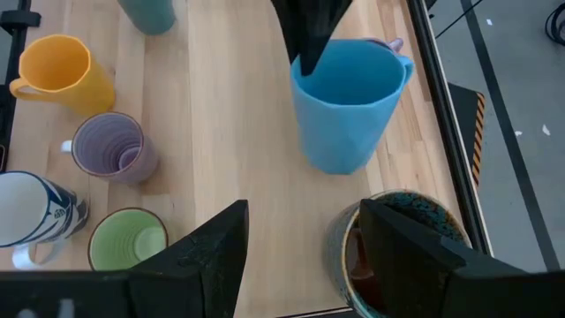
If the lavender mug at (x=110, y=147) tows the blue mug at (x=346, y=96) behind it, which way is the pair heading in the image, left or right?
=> left
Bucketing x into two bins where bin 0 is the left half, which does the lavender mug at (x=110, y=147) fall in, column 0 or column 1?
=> column 0
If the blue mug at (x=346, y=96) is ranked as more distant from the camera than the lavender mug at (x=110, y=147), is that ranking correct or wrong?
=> wrong
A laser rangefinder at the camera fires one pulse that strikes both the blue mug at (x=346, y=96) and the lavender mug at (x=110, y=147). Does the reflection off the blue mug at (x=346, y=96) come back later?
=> no
